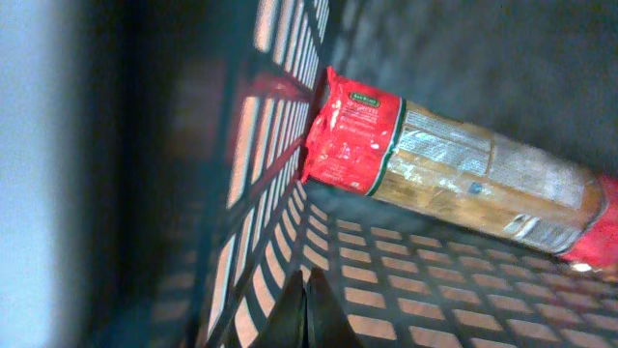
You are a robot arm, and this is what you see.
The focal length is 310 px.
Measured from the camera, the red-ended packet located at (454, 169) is 27.9 cm away.
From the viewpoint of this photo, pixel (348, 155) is 27.7 cm away.
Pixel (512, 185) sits 28.3 cm from the camera.
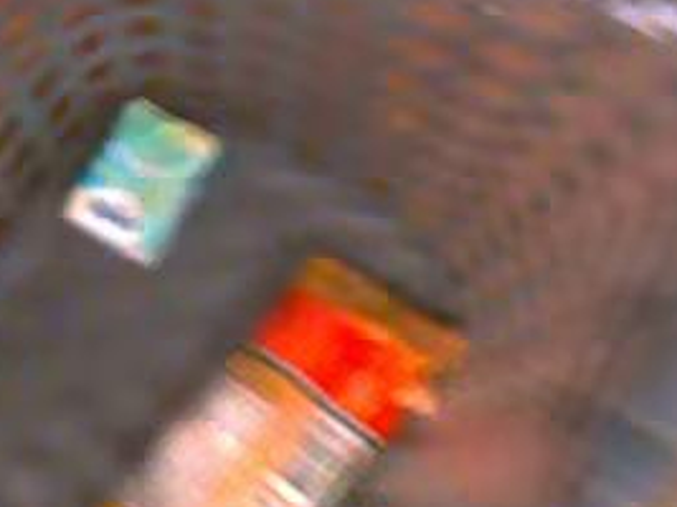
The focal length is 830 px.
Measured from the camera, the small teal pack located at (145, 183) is 41.8 cm away.
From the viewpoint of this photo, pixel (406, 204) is 42.5 cm away.
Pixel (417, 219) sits 43.1 cm from the camera.
